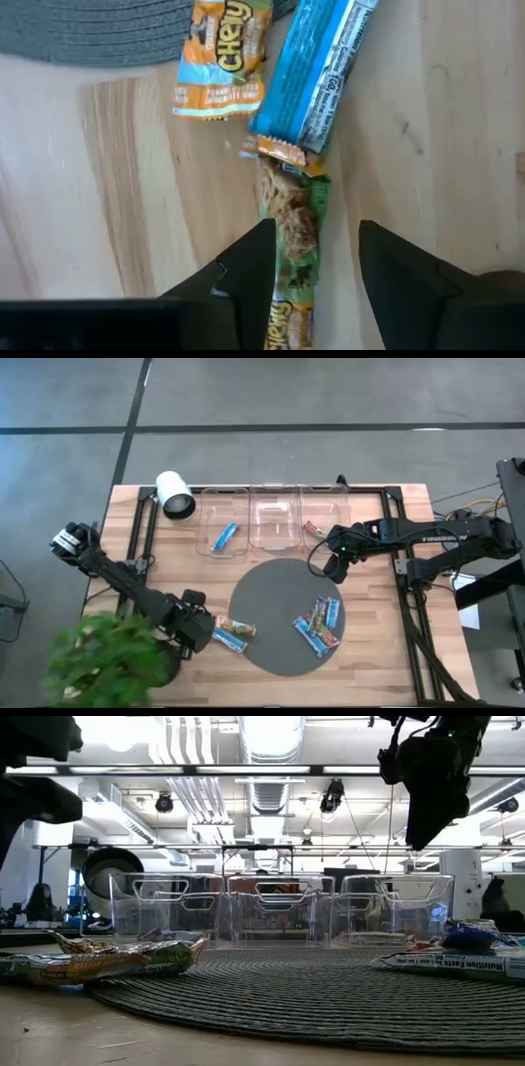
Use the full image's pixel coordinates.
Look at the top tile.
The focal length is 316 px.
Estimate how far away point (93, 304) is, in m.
0.04
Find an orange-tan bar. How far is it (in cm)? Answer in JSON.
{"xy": [218, 54], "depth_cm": 13.5}
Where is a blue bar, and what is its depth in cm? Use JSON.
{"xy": [309, 72], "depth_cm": 14.5}
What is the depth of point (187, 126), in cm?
16.3
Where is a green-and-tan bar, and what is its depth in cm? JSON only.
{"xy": [293, 233], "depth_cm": 15.7}
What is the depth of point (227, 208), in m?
0.17
